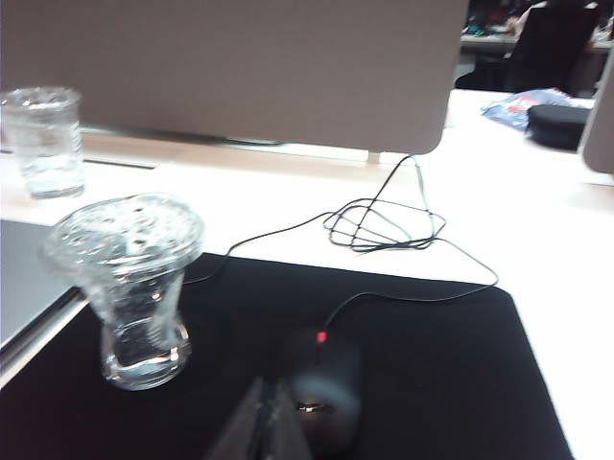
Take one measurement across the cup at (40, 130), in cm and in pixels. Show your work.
True span ≈ 13.3 cm
Opposite edges: (39, 88), (44, 198)
Apparent span = √((44 − 39)² + (198 − 88)²) = 110 px
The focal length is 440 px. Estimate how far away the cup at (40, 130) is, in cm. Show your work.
Depth = focal length × true span / apparent span = 440 × 13.3 / 110 = 53.2 cm
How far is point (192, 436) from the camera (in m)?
0.26
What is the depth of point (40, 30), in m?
0.72
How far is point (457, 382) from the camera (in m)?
0.30
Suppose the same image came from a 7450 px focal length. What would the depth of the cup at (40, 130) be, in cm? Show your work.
Depth = focal length × true span / apparent span = 7450 × 13.3 / 110 = 900.8 cm
